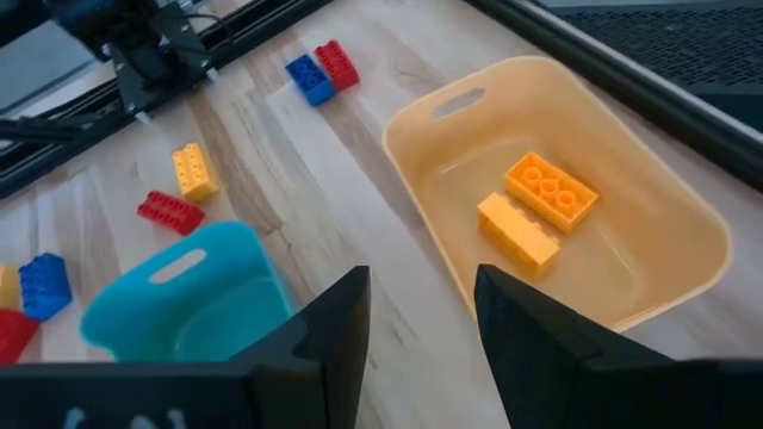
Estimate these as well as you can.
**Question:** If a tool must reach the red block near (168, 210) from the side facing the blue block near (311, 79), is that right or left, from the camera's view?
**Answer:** Right

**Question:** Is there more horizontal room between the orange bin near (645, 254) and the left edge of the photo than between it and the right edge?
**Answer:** Yes

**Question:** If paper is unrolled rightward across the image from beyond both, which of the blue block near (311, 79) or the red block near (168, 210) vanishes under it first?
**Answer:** The red block

